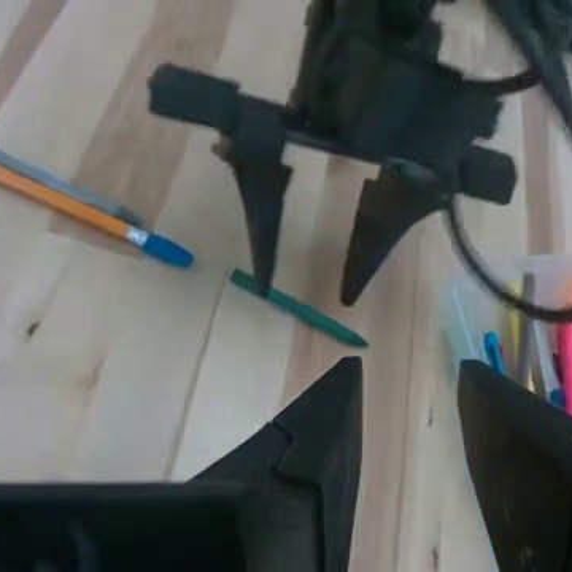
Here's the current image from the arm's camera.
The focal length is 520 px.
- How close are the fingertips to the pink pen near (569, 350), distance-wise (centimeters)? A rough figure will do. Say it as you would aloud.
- twenty-eight centimetres
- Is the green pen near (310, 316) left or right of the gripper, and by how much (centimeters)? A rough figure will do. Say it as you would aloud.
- left four centimetres
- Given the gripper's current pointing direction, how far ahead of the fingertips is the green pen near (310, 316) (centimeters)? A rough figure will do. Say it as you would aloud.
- seventeen centimetres
